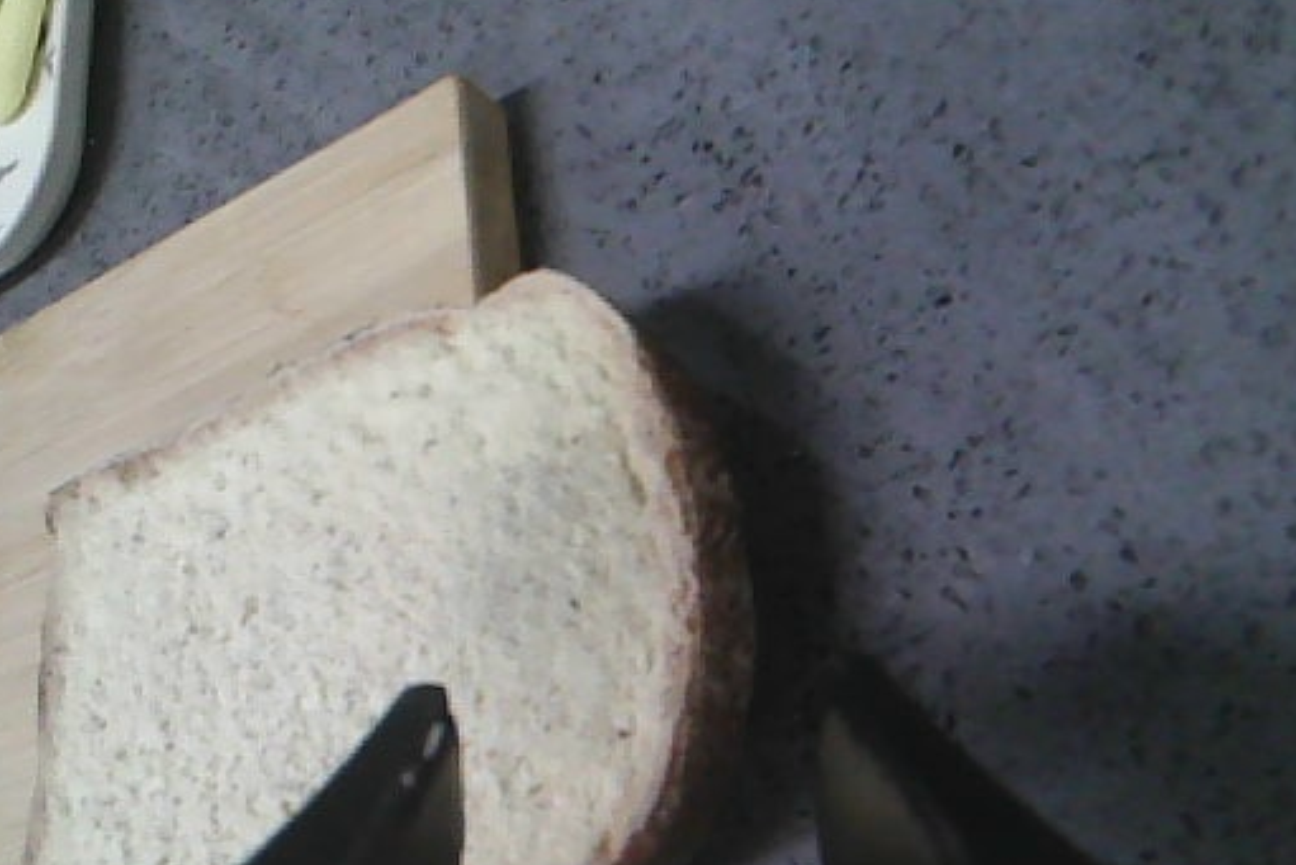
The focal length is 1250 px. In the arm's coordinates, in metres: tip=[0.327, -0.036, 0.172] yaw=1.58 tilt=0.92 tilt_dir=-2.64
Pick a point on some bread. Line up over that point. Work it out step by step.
Bread: at (475, 500)
Where the gripper would land: (927, 831)
Offset right in the image ~ -0.054 m
Offset up in the image ~ 0.048 m
Image right, in the arm's axes = (cos(yaw), sin(yaw)) = (cos(1.58), sin(1.58)) = (-0.009, 1.000)
Image up, in the arm's axes = (-sin(yaw), cos(yaw)) = (-1.000, -0.009)
Move = offset right * image right + offset up * image up = -0.054 * (-0.009, 1.000) + 0.048 * (-1.000, -0.009) = (-0.048, -0.054) m
Target = tip + move = (0.327, -0.036) + (-0.048, -0.054) = (0.279, -0.090) m
Length of the move = sqrt((-0.048)**2 + (-0.054)**2) = 0.072 m
Lined up already (within 0.02 m)? 0.072 >= 0.02, so no
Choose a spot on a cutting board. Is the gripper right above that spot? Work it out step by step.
Cutting board: at (391, 221)
Where the gripper would land: (927, 831)
Offset right in the image ~ -0.090 m
Offset up in the image ~ 0.121 m
Image right, in the arm's axes = (cos(yaw), sin(yaw)) = (cos(1.58), sin(1.58)) = (-0.009, 1.000)
Image up, in the arm's axes = (-sin(yaw), cos(yaw)) = (-1.000, -0.009)
Move = offset right * image right + offset up * image up = -0.090 * (-0.009, 1.000) + 0.121 * (-1.000, -0.009) = (-0.120, -0.091) m
Target = tip + move = (0.327, -0.036) + (-0.120, -0.091) = (0.207, -0.127) m
Length of the move = sqrt((-0.120)**2 + (-0.091)**2) = 0.151 m
Lined up (within 0.02 m)? 0.151 >= 0.02, so no
